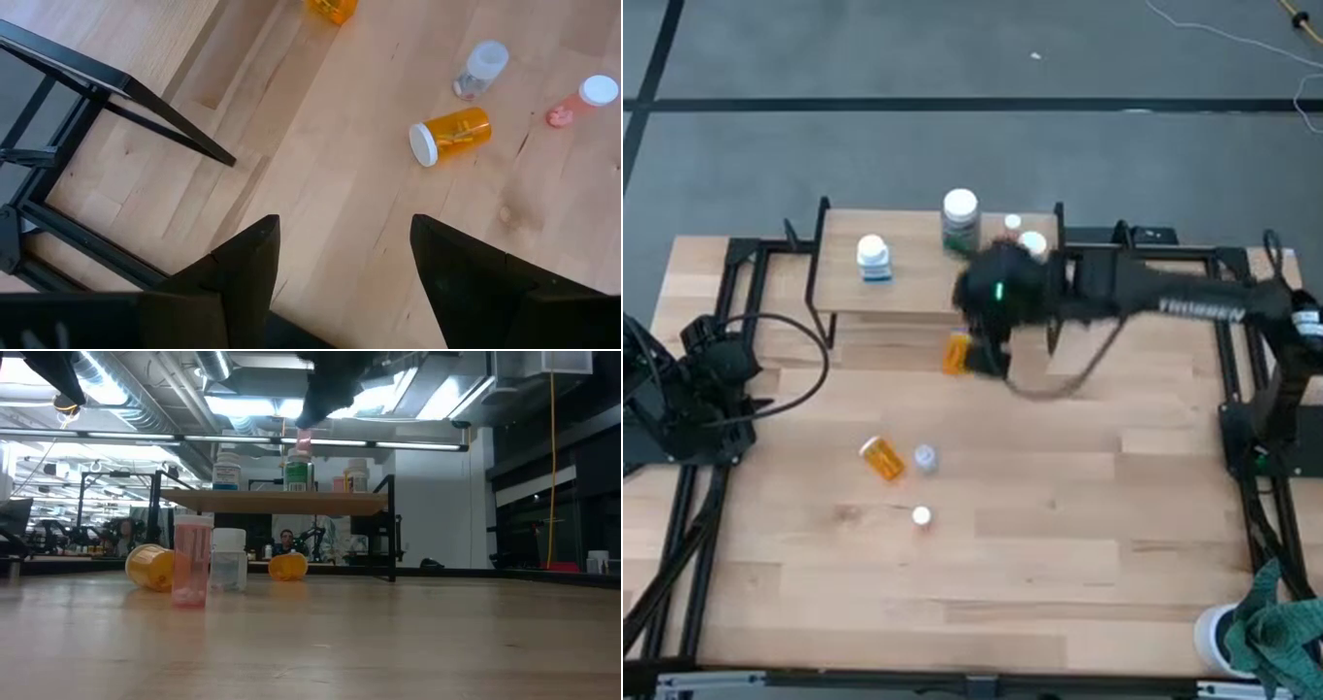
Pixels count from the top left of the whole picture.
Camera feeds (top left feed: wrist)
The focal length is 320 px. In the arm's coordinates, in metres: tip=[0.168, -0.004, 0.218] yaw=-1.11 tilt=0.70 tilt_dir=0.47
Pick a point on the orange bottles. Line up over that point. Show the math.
Orange bottles: pixel (448, 134)
Spot straight below the gripper: (327, 274)
Offset right in the image ~ 0.117 m
Offset up in the image ~ 0.124 m
Image right, in the arm's axes = (cos(yaw), sin(yaw)) = (cos(-1.11), sin(-1.11)) = (0.445, -0.896)
Image up, in the arm's axes = (-sin(yaw), cos(yaw)) = (0.896, 0.445)
Move = offset right * image right + offset up * image up = 0.117 * (0.445, -0.896) + 0.124 * (0.896, 0.445) = (0.163, -0.050) m
Target = tip + move = (0.168, -0.004) + (0.163, -0.050) = (0.331, -0.054) m
Distance to move = sqrt(0.163**2 + (-0.050)**2) = 0.170 m
Lined up before the move (within 0.02 m)? 0.170 >= 0.02, so no
